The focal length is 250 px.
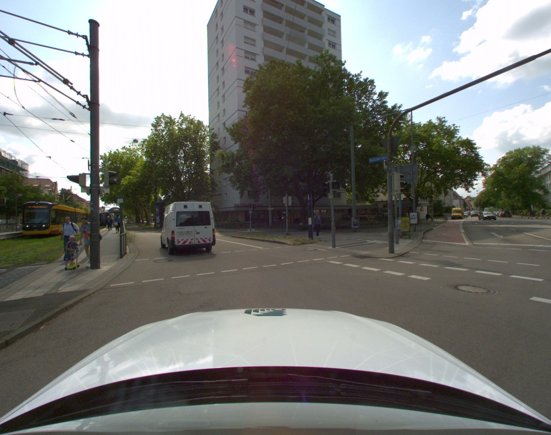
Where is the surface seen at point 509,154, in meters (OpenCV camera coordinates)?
(59.56, -16.00, 68.29)

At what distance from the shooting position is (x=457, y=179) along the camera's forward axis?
46.8 m

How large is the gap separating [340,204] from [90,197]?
52.6 meters

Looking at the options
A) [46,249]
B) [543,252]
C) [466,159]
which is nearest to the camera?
[543,252]

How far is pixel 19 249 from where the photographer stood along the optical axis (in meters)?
14.4

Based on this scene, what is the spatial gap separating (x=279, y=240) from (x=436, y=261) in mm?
8552

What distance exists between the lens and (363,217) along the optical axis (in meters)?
51.1

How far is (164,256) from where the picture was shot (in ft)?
35.3

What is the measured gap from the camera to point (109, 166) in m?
51.4

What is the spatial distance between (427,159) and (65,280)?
46.2 meters

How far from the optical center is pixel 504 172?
68120 millimetres

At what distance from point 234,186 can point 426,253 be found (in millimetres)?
30919

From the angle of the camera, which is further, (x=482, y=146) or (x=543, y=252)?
(x=482, y=146)

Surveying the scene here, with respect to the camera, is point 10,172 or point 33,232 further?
point 10,172

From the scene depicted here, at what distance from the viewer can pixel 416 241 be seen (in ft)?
46.7

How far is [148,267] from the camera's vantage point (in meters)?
8.36

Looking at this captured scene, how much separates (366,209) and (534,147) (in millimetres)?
45354

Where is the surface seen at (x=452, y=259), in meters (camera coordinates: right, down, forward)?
(5.91, 1.41, 8.97)

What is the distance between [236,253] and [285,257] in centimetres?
244

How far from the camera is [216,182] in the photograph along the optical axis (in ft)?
176

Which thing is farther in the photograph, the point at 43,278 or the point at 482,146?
the point at 482,146

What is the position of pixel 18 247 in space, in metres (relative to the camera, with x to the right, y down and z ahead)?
(-16.81, 1.92, 15.60)

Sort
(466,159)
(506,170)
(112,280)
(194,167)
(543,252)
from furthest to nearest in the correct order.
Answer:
(506,170)
(194,167)
(466,159)
(543,252)
(112,280)
